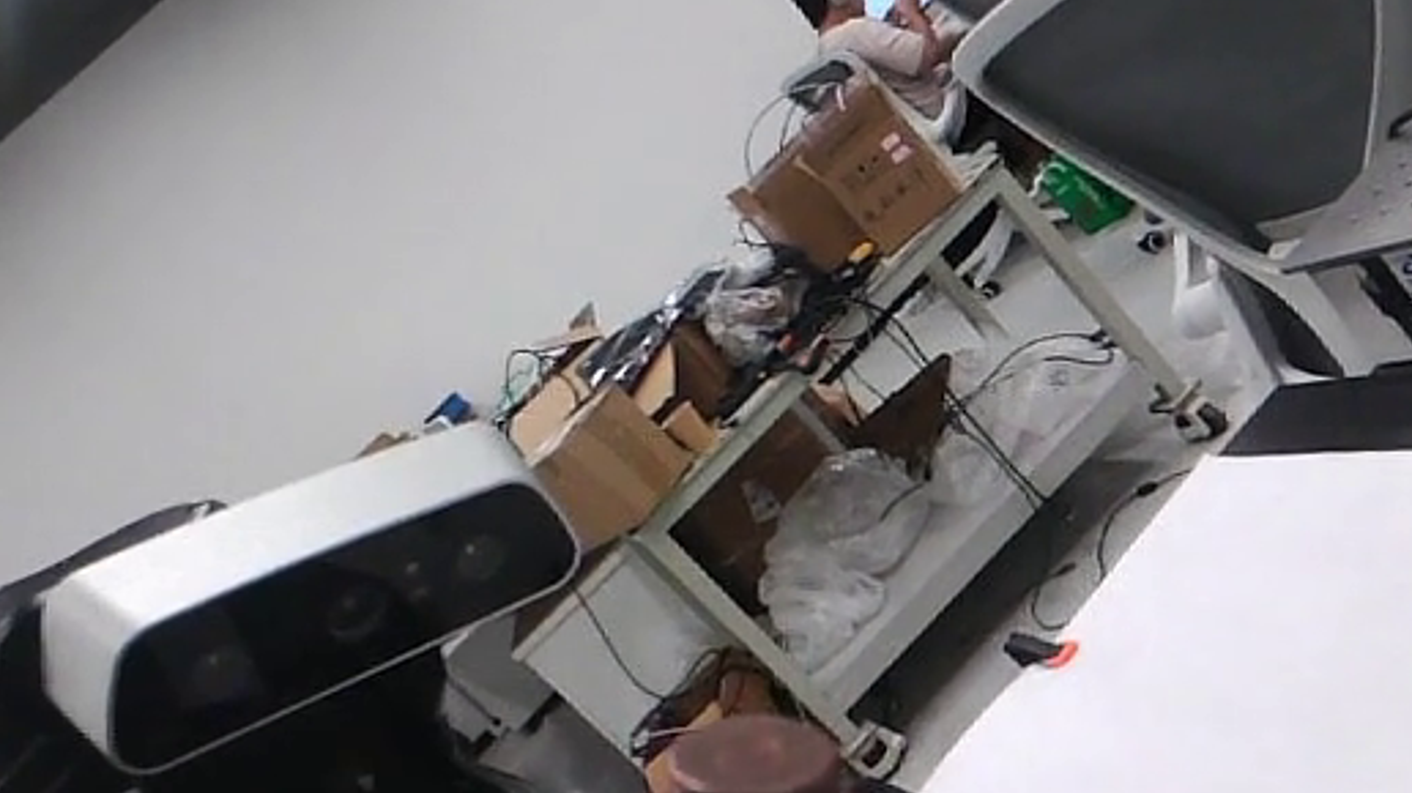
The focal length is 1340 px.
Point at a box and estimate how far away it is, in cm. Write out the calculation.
Position in the image: (606, 466)
Edge pixels: (564, 419), (649, 515)
Size in the image = √((649 − 564)² + (515 − 419)²) = 128 px
Physical size ≈ 22.0 cm
Depth = focal length × physical size ÷ size in the image = 1340 × 22.0 ÷ 128 = 230.3 cm
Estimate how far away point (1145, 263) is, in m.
3.363
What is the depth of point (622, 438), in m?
2.317
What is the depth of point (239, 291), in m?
4.097
